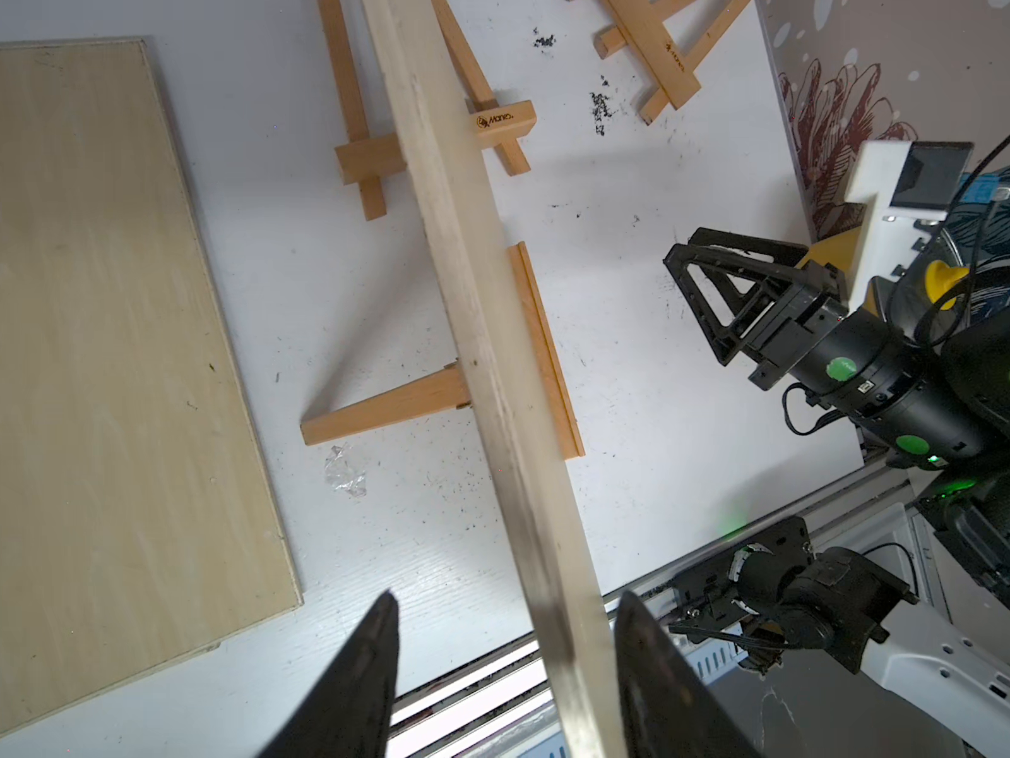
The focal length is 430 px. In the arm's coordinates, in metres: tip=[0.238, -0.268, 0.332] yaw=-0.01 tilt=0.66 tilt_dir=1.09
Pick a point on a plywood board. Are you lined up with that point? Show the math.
Plywood board: at (92, 541)
Where the gripper would land if lowered straight down: (388, 468)
Error right in the picture ≈ -0.211 m
Error up in the picture ≈ -0.041 m
Picture right, in the arm's axes = (cos(yaw), sin(yaw)) = (cos(-0.01), sin(-0.01)) = (1.000, -0.010)
Picture up, in the arm's axes = (-sin(yaw), cos(yaw)) = (0.010, 1.000)
Move = error right × picture right + error up × picture up = -0.211 × (1.000, -0.010) + (-0.041) × (0.010, 1.000) = (-0.211, -0.039) m
New position = tip + move = (0.238, -0.268) + (-0.211, -0.039) = (0.027, -0.307) m
Length of the move = √((-0.211)² + (-0.039)²) = 0.215 m
Lined up (within 0.02 m)? 0.215 ≥ 0.02, so no
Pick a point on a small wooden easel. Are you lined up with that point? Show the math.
Small wooden easel: at (370, 156)
Where the gripper would land if lowered straight down: (388, 468)
Error right in the picture ≈ -0.025 m
Error up in the picture ≈ 0.247 m
Picture right, in the arm's axes = (cos(yaw), sin(yaw)) = (cos(-0.01), sin(-0.01)) = (1.000, -0.010)
Picture up, in the arm's axes = (-sin(yaw), cos(yaw)) = (0.010, 1.000)
Move = error right × picture right + error up × picture up = -0.025 × (1.000, -0.010) + 0.247 × (0.010, 1.000) = (-0.023, 0.247) m
New position = tip + move = (0.238, -0.268) + (-0.023, 0.247) = (0.215, -0.021) m
Length of the move = √((-0.023)² + 0.247²) = 0.248 m
Lined up (within 0.02 m)? 0.248 ≥ 0.02, so no
